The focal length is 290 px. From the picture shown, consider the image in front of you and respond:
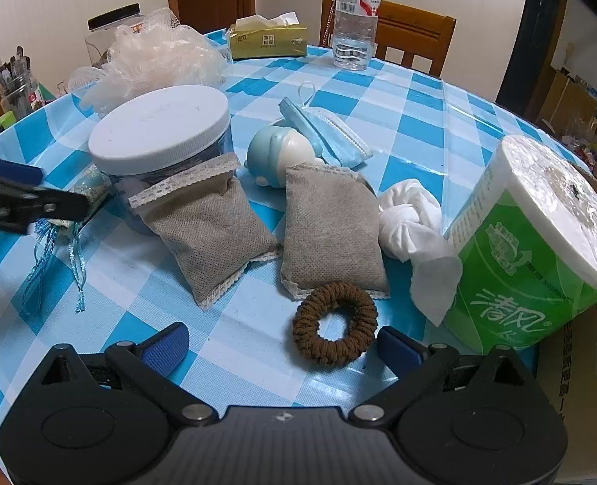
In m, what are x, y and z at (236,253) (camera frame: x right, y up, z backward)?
(-0.034, -0.006, -0.160)

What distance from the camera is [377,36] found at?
0.669 meters

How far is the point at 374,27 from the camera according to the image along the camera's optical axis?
1.159ft

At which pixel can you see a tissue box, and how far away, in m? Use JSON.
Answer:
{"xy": [269, 41], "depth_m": 0.403}

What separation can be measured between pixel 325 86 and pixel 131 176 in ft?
0.992

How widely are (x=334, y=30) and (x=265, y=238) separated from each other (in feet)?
1.323

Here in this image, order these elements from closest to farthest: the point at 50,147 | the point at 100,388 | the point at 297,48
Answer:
the point at 100,388
the point at 50,147
the point at 297,48

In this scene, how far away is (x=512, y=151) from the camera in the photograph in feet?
0.350

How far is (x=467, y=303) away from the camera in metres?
0.133

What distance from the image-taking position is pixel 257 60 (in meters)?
0.418

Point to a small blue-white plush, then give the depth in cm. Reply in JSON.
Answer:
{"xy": [280, 151], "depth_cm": 18.6}

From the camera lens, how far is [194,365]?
13.5 cm

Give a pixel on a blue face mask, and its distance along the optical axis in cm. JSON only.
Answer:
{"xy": [325, 131], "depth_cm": 22.4}

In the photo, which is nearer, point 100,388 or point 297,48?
point 100,388

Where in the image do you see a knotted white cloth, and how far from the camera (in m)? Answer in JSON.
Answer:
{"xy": [409, 223], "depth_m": 0.163}

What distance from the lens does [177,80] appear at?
20.4 centimetres

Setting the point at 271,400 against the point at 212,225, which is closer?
the point at 271,400

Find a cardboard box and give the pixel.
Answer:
[572, 399]

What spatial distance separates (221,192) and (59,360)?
0.126 meters

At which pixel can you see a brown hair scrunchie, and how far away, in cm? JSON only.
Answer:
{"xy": [335, 324], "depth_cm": 15.4}

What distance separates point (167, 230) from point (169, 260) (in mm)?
30

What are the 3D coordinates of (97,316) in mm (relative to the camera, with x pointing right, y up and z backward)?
(-123, -44, -145)

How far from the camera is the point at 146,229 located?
181 millimetres
